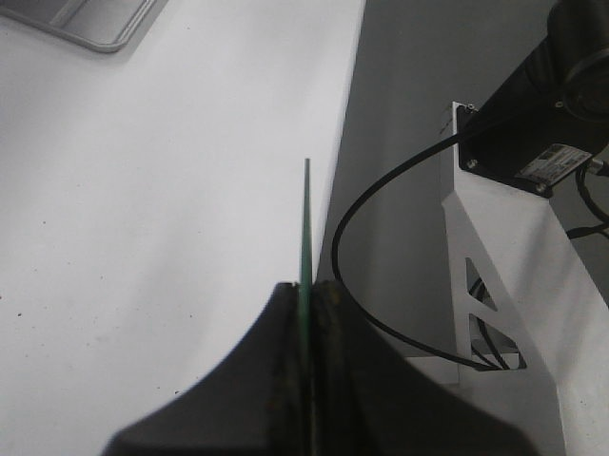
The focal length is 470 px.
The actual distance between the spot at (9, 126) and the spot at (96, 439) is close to 20 cm.
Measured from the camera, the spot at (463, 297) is 44 cm away.
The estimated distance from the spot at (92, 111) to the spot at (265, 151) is 12 cm.
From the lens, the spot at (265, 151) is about 35 cm away.
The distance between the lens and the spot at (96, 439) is 23 cm.
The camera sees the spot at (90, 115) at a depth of 32 cm.
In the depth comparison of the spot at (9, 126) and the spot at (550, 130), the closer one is the spot at (9, 126).
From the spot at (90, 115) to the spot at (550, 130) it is 34 cm.
